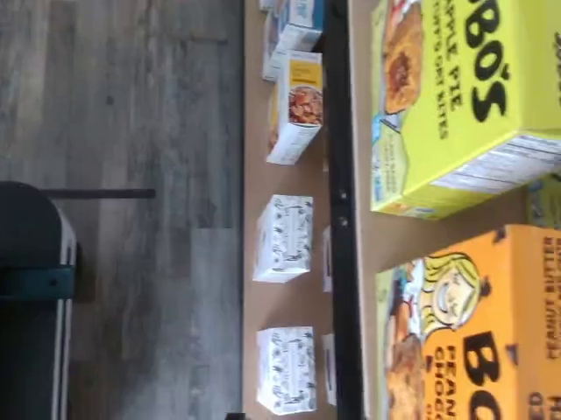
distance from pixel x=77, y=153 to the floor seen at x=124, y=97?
~152 mm
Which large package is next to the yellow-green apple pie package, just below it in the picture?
The orange peanut butter box
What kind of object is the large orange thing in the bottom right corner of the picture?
Box
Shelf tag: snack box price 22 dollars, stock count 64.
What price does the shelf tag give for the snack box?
22 dollars
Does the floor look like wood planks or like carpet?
It looks like wood planks.
